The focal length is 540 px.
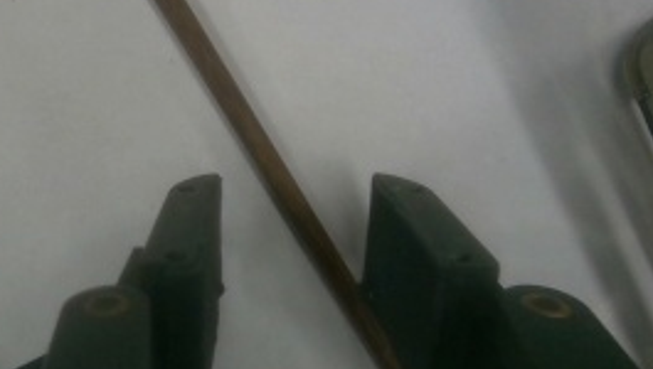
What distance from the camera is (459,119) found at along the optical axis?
122mm

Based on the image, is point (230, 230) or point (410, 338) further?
point (230, 230)

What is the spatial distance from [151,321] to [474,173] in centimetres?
8.0

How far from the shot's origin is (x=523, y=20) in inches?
4.81

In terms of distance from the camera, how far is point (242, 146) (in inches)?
4.58

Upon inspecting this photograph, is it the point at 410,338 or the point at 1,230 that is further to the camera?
the point at 1,230

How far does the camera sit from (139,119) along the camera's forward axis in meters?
0.113

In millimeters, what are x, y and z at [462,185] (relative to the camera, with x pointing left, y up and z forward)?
(-29, 0, 123)

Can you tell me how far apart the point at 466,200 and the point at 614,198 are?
0.032 metres

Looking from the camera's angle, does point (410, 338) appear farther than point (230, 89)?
No

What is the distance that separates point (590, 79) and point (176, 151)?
91 millimetres

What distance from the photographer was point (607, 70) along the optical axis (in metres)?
0.125

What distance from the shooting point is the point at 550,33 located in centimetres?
12.3

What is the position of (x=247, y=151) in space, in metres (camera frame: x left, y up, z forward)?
(0.018, 0.007, 0.117)

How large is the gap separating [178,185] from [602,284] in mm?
96

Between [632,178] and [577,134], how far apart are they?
15mm

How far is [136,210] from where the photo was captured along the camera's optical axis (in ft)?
0.375

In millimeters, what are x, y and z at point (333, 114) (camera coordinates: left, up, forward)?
(-1, 15, 119)

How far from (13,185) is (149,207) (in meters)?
0.031

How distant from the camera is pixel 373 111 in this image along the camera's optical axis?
12.0cm

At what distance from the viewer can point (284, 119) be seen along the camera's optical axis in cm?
11.7
